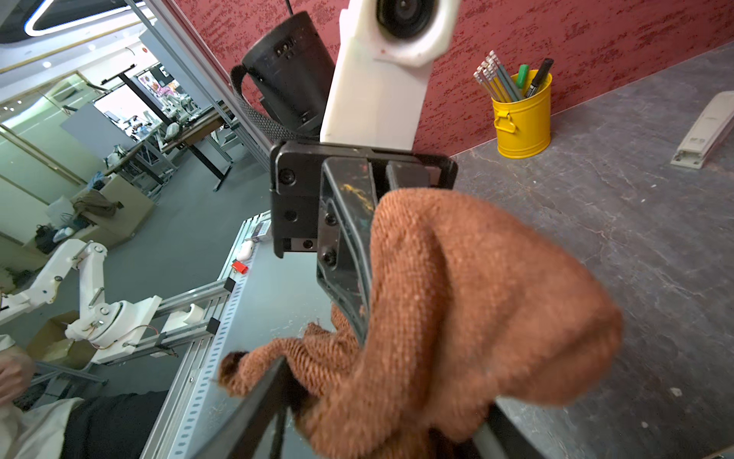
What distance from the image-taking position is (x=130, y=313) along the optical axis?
69.9 cm

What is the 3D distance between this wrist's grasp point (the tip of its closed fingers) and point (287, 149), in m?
0.092

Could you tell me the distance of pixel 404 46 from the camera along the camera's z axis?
0.325 feet

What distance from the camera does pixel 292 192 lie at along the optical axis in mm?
124

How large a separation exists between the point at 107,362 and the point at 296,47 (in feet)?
3.144

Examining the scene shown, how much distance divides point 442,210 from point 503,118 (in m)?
0.500

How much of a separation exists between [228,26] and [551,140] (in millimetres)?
665

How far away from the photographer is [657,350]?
10.62 inches

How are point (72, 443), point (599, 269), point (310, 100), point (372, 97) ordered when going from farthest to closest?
point (72, 443), point (599, 269), point (310, 100), point (372, 97)

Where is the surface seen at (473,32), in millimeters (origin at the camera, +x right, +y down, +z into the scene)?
(216, -348, 500)

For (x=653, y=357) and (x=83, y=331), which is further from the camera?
(x=83, y=331)

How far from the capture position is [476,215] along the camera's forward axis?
64 mm

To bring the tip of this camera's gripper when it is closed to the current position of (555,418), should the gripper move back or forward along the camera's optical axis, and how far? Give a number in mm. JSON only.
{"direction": "forward", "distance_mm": 178}

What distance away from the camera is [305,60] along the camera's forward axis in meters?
0.171

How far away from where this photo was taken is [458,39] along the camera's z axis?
0.508m

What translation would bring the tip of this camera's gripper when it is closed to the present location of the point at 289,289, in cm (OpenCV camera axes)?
(-16.5, 8.6, 48.5)

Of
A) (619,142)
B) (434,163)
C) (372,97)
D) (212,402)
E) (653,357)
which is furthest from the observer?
(212,402)

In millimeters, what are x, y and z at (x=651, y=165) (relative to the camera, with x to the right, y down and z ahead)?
(436, -83, 386)

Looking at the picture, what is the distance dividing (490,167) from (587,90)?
29.1 centimetres

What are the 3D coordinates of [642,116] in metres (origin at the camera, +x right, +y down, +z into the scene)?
(0.484, -0.175, 0.443)

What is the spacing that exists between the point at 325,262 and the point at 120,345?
85.4 centimetres

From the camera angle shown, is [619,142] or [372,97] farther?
[619,142]

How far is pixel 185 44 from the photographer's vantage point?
510 mm

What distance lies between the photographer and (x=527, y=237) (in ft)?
0.199

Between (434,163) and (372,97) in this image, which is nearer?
(372,97)

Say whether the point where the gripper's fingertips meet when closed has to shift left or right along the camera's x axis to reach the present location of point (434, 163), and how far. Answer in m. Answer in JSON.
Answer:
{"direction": "right", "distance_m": 0.040}
